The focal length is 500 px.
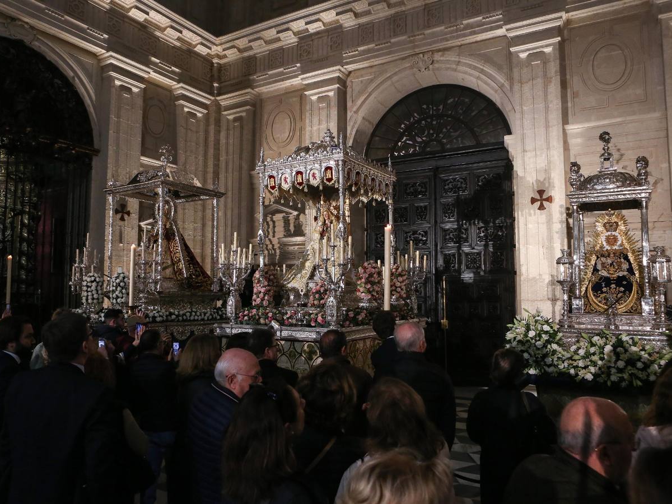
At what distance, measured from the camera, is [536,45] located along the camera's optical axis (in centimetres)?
931

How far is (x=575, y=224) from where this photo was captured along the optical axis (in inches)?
309

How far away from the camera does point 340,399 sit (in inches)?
87.8

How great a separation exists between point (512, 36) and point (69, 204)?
30.5ft

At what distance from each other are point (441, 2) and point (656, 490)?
1106cm

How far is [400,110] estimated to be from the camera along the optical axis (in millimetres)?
11787

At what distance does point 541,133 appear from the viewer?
914 cm

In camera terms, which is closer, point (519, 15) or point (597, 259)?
point (597, 259)

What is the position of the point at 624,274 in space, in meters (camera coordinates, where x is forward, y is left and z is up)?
(7.52, -4.27, -0.34)

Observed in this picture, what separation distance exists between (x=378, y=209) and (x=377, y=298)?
4.11 meters

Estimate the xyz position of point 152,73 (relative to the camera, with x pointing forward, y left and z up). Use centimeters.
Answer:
(1161, 425, 415)

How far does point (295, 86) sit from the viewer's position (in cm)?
1251

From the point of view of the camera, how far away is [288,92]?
12719 mm

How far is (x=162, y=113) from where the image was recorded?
12209 mm

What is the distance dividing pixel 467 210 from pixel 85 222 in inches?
311

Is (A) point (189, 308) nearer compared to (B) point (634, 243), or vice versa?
(B) point (634, 243)

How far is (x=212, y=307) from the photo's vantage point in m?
9.55

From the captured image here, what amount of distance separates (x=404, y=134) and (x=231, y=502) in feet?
35.0

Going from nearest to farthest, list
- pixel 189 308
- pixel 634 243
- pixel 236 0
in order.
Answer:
pixel 634 243 → pixel 189 308 → pixel 236 0

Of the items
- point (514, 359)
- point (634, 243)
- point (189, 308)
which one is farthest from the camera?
point (189, 308)

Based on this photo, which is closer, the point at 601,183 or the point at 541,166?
the point at 601,183

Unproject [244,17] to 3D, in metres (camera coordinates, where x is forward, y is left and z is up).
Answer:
(13.67, 2.49, 6.38)

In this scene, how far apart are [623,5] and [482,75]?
2.57 m
